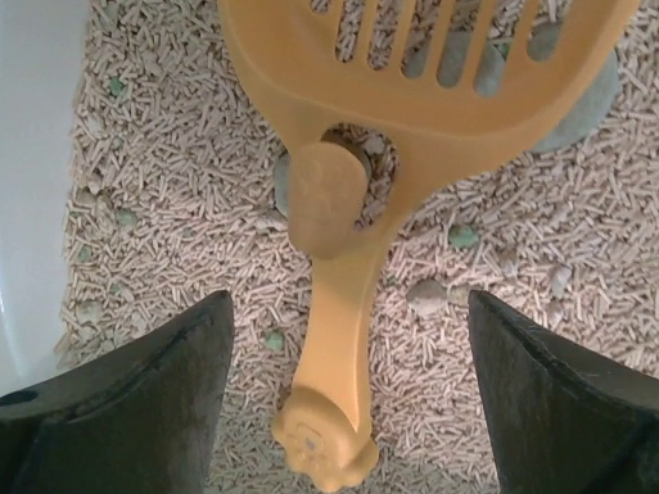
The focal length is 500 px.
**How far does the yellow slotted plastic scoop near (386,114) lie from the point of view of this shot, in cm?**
12.8 centimetres.

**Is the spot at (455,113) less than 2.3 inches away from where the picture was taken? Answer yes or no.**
No.

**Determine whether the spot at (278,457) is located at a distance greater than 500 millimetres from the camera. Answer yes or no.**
No.

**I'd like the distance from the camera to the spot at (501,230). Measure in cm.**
15.8 centimetres.

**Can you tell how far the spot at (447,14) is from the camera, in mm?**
142 millimetres.

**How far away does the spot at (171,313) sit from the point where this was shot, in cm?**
19.9 centimetres.

